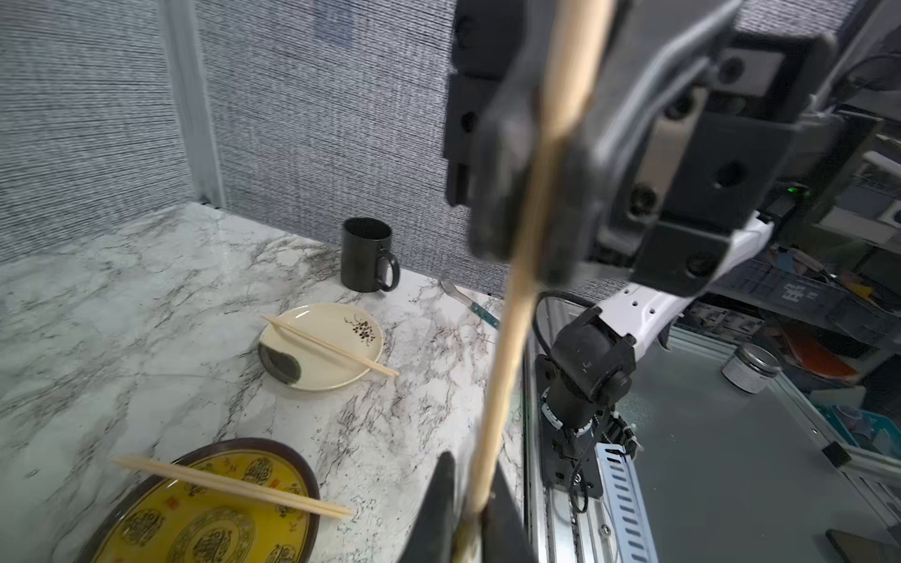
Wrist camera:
### How should the jaws travel relative to themselves to get to the yellow plate at (x=176, y=522) in inches? Number only. Use signs: + is right and down and forward.
[-8.8, 7.0, 3.1]

### Where's the small cream plate at (x=339, y=323) relative to the claw, left or right?
left

### Give the lateral move that would center the gripper on the black mug at (x=367, y=256). Report lengths in inches. Number only. Positive means right.
-5.8

### How far past the fingertips, in the pointing direction, is the small cream plate at (x=339, y=323) in inches? Number only.
12.6

### What forward advance puts the fingertips level with the black mug at (x=367, y=256) in inches? Number only.
15.8

